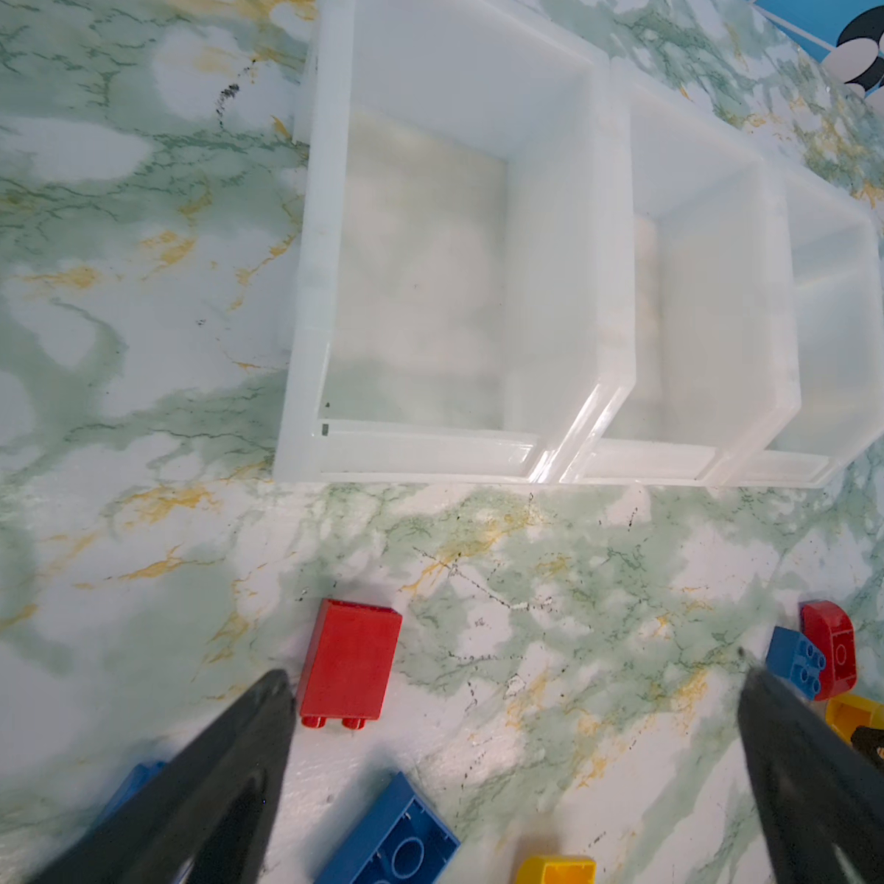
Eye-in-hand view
Q1. Does the red lego at (358, 630) measure less than 6 cm in width?
A1. Yep

Q2. Is the blue brick at (402, 845) located up or down from the container at (461, 336), as seen in the picture?
A2. Down

Q3. Considering only the image's vertical axis, to reach the blue brick at (402, 845), which way does the red lego at (358, 630) need to move?
A3. Down

